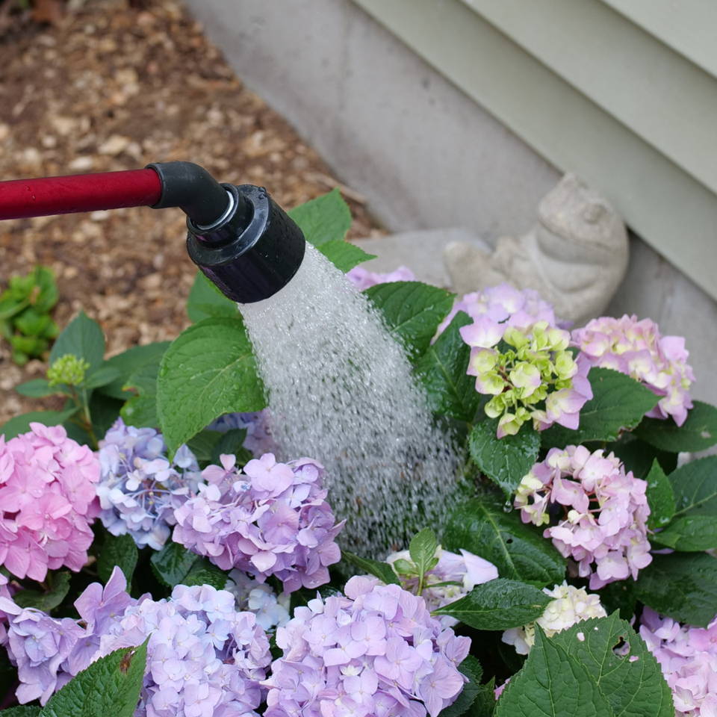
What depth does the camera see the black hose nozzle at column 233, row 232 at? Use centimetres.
About 92 centimetres
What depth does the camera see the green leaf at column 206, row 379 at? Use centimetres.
About 110 centimetres
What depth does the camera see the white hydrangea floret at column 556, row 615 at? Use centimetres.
About 104 centimetres
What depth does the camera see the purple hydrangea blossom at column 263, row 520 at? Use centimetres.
About 102 centimetres
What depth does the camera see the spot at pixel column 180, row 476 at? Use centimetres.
About 111 centimetres
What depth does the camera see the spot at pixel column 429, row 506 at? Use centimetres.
About 118 centimetres
